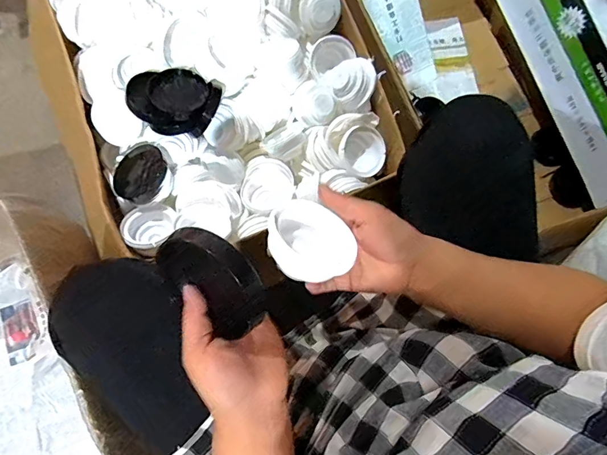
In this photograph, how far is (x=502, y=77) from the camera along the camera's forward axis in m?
1.194

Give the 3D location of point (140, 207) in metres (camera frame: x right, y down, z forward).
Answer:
(-0.245, -0.030, 0.618)

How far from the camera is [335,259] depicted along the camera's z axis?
0.366m

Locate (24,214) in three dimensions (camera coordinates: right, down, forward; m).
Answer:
(-0.405, -0.019, 0.597)

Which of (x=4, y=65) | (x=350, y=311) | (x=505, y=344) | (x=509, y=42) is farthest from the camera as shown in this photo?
(x=509, y=42)

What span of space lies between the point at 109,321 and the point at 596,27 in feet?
3.662

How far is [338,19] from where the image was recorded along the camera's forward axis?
0.711 metres

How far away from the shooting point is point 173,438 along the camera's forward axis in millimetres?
466

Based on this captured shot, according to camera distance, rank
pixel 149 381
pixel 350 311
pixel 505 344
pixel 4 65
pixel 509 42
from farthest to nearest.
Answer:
pixel 509 42
pixel 4 65
pixel 350 311
pixel 149 381
pixel 505 344

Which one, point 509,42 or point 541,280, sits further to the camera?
point 509,42

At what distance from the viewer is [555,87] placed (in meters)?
0.993

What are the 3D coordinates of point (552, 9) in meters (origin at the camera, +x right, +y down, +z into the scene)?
(0.598, -0.524, 0.987)

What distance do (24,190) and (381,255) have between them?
81.6cm

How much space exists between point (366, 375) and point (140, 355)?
0.256 m

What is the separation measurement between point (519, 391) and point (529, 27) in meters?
1.057

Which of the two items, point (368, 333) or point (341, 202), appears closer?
point (341, 202)

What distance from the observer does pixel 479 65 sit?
129.0 cm

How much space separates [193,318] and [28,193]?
74.6cm

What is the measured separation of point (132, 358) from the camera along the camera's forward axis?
0.468 metres

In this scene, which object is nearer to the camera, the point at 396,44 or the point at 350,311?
the point at 350,311

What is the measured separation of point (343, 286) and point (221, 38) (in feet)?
1.722

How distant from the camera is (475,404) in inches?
12.06

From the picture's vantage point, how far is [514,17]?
3.507 ft
